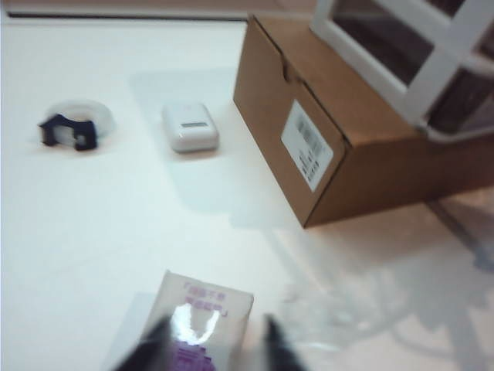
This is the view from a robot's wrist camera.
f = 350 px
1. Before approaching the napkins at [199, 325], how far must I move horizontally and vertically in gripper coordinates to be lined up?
0.7 inches left / 2.6 inches down
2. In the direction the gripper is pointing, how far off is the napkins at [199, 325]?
about 2.1 inches
